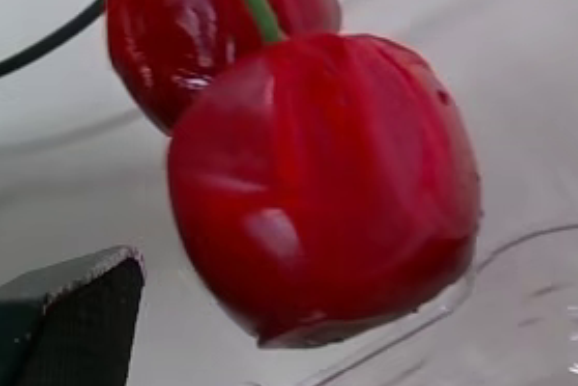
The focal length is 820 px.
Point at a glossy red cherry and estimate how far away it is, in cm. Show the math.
Location: (324, 167)
Opposite edges: (185, 240), (464, 129)
Apparent size = sqrt((464 - 185)^2 + (240 - 129)^2) = 300 px
Real size: about 2.7 cm
Depth = focal length * real size / apparent size = 820 * 2.7 / 300 = 7.4 cm
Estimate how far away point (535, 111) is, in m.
0.281
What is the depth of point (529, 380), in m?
0.233
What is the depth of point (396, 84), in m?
0.073
